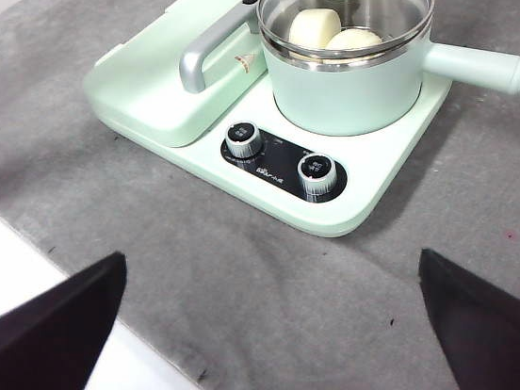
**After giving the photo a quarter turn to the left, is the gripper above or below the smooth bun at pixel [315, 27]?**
below

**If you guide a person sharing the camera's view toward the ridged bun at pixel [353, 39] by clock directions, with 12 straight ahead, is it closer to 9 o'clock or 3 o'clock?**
3 o'clock

